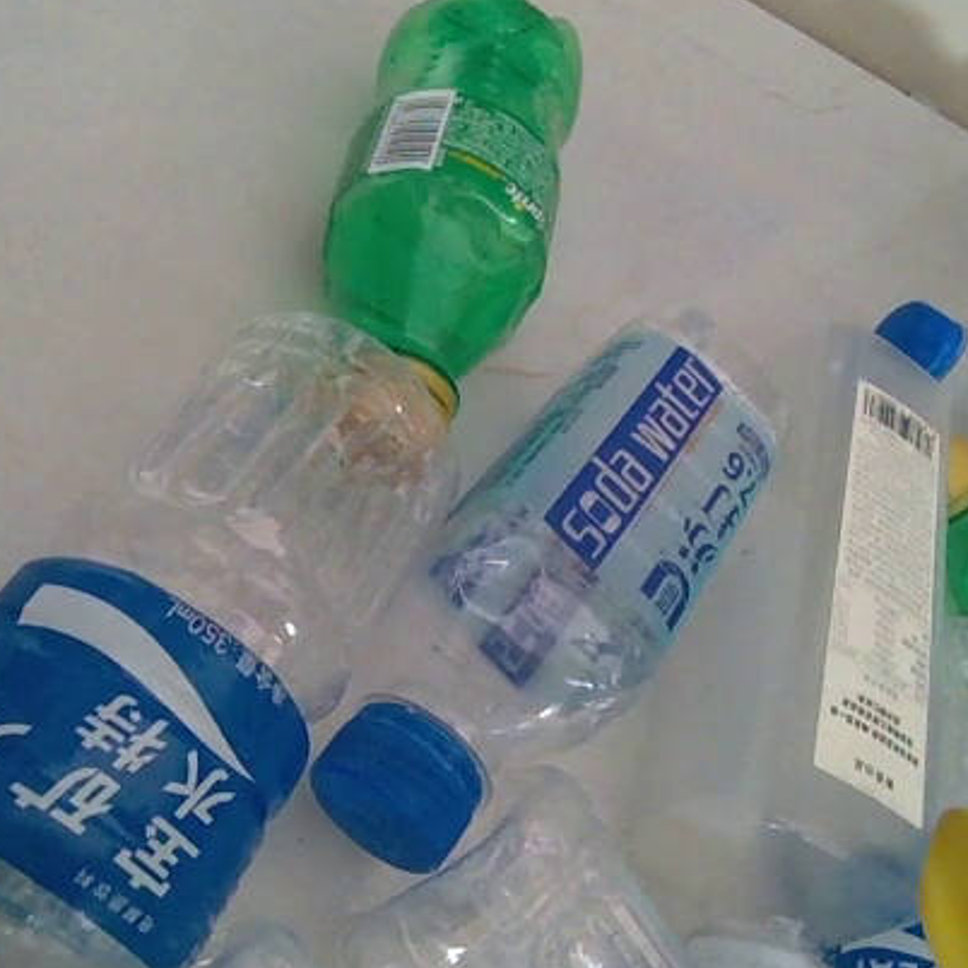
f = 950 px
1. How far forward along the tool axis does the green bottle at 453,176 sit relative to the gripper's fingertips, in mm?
Around 173 millimetres forward.
